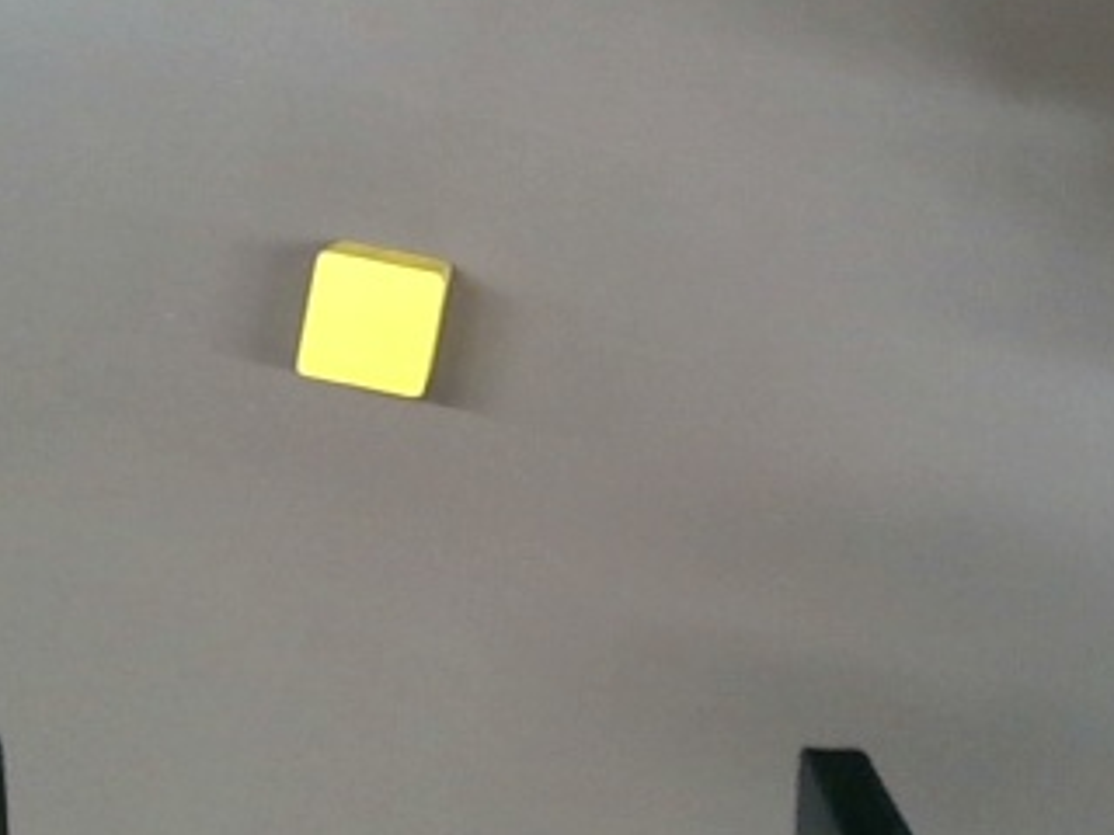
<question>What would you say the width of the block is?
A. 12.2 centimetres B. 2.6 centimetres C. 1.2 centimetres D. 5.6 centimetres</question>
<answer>D</answer>
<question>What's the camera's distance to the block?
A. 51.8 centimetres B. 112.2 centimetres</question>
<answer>A</answer>
